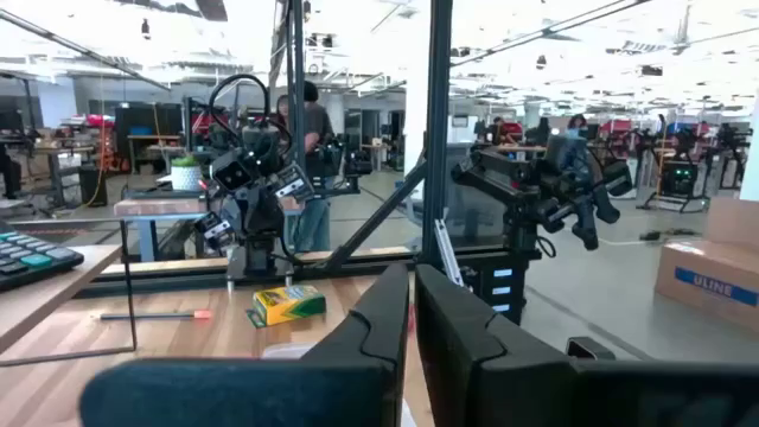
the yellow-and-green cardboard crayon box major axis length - 112 mm
